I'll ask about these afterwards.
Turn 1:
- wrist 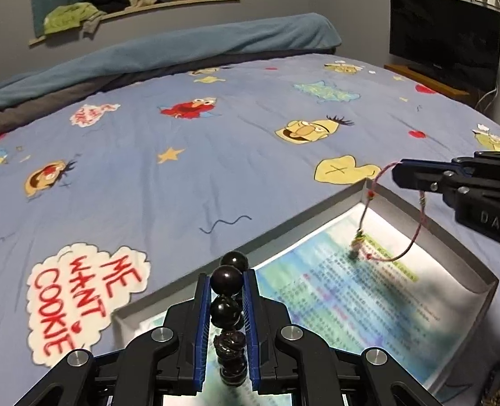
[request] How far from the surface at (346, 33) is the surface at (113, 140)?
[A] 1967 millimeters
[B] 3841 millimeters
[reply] A
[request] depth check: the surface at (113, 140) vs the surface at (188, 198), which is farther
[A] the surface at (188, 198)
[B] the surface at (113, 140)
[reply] B
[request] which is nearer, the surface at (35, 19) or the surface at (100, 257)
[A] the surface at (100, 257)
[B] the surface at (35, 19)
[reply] A
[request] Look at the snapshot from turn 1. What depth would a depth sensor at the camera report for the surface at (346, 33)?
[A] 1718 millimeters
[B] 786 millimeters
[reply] A
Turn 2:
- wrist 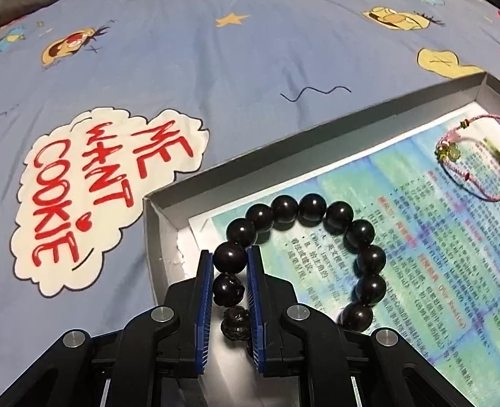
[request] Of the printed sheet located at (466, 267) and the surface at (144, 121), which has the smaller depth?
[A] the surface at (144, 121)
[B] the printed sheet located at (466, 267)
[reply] B
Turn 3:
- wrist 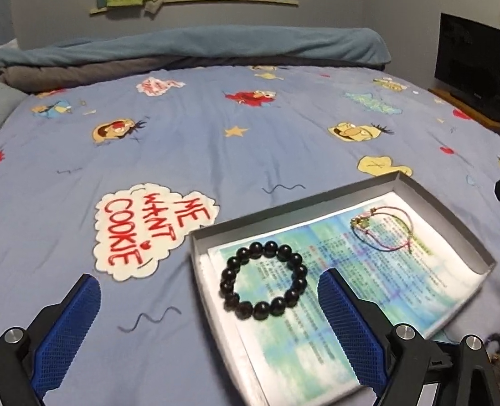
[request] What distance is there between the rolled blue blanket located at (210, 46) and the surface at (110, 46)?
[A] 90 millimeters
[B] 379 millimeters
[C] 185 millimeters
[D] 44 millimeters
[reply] B
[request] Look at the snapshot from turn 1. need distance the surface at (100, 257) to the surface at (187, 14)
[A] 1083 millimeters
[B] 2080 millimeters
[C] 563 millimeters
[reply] B
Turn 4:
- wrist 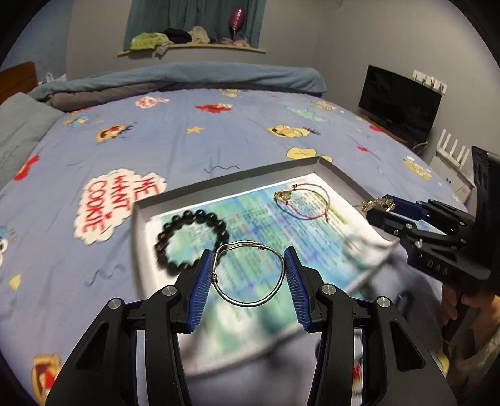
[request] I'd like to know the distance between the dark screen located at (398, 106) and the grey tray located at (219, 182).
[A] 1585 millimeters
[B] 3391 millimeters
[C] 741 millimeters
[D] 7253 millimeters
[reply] A
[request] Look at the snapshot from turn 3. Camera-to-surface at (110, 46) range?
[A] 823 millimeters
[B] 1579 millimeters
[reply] A
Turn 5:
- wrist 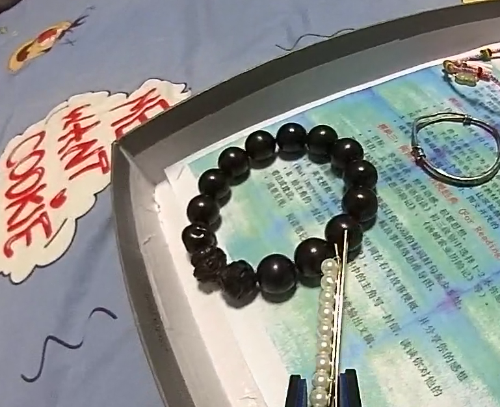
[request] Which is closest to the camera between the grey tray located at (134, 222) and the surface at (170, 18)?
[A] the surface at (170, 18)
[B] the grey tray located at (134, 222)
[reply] B
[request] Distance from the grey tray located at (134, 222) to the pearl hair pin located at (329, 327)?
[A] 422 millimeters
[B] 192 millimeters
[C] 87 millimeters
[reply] C
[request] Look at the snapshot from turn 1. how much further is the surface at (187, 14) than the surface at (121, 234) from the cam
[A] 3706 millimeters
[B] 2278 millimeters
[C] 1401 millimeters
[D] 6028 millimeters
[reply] C
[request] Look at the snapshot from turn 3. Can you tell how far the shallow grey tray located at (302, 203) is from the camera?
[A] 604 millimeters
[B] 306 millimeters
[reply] B
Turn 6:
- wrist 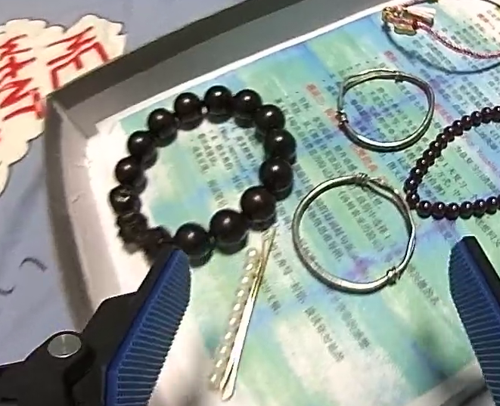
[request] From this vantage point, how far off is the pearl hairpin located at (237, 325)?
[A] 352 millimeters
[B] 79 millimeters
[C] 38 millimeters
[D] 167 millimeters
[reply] D
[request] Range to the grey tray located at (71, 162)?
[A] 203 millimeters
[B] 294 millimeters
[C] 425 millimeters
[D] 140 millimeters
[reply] A
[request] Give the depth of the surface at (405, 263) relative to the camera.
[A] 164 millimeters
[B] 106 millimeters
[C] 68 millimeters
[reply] A
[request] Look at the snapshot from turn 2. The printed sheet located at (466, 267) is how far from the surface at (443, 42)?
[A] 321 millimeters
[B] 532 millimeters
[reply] A
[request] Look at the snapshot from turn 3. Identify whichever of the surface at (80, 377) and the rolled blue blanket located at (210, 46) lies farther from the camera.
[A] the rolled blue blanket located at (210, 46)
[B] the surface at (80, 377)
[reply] A
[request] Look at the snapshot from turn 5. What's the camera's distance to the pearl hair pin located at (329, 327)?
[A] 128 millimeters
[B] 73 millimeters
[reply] A
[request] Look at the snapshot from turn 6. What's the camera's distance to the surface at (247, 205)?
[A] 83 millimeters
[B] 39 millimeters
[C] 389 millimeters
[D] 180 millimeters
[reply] D
